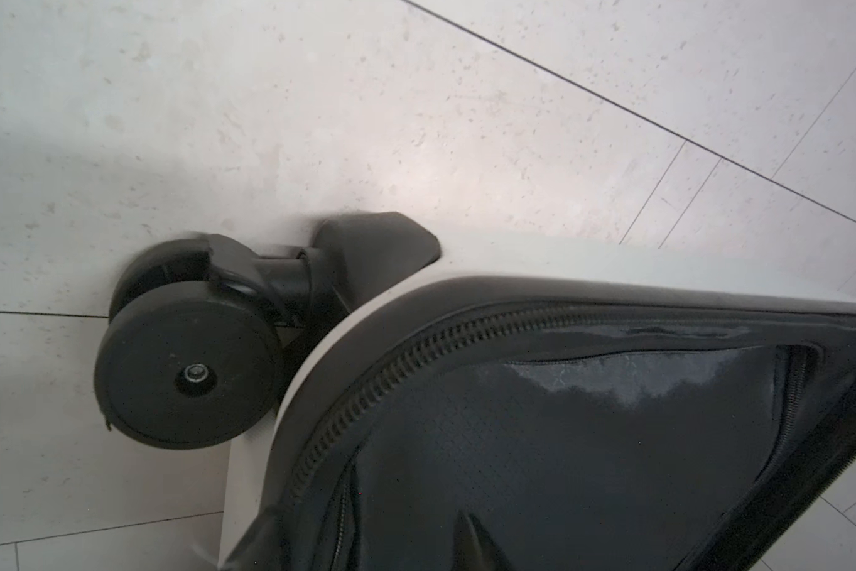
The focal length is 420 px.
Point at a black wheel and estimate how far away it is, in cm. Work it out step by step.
Location: (189, 364)
Edge pixels: (189, 281), (189, 448)
Apparent size = 448 − 281 = 167 px
True size ≈ 5.7 cm
Depth = focal length × true size / apparent size = 420 × 5.7 / 167 = 14.3 cm
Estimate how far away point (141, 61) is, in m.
0.129
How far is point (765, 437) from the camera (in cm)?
25.5
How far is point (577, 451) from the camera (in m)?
0.190
